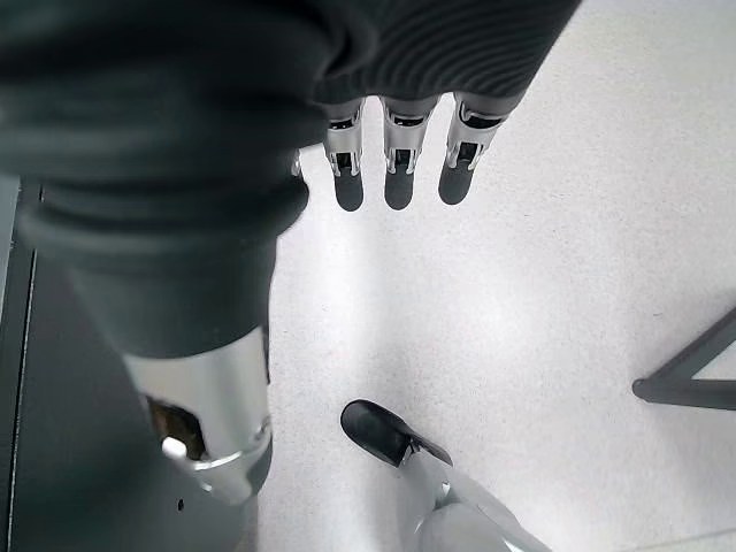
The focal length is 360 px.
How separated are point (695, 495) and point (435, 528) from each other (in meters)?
0.531

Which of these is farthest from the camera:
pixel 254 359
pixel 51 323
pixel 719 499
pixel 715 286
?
pixel 715 286

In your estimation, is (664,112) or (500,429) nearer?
(500,429)

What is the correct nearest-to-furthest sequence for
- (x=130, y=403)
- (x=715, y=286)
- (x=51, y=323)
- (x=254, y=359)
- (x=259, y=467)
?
(x=254, y=359), (x=259, y=467), (x=51, y=323), (x=130, y=403), (x=715, y=286)

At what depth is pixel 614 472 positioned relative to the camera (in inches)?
21.75

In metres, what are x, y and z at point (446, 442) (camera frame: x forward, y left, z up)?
(0.562, -0.149, -0.230)

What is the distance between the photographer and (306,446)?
1.837 feet

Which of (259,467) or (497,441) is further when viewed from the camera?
(497,441)

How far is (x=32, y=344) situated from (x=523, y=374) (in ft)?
1.962

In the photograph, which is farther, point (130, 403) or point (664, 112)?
point (664, 112)

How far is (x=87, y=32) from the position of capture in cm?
3.9

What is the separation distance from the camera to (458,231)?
619mm

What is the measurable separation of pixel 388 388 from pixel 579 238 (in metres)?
0.410

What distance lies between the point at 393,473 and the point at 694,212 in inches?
26.50

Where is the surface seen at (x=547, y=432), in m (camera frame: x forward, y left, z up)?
(0.564, -0.305, -0.216)

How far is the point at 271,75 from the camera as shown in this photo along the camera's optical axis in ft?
0.160

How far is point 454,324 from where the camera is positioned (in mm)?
593

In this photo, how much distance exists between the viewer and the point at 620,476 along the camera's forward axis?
551mm

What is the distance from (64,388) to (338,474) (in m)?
0.431

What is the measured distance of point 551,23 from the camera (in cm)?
6.9

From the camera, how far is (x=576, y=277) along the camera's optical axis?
0.606 meters

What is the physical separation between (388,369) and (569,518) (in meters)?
0.343

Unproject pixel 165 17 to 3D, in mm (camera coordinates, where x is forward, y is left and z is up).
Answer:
(40, 20, 30)
